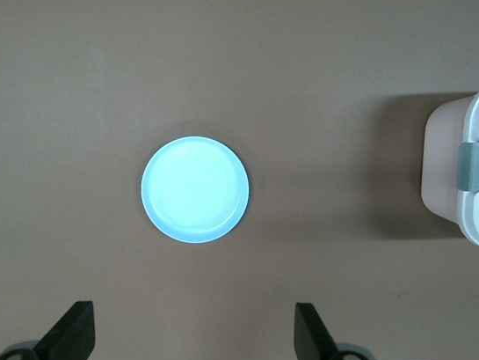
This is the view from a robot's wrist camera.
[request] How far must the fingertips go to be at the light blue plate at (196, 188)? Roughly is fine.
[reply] 445 millimetres
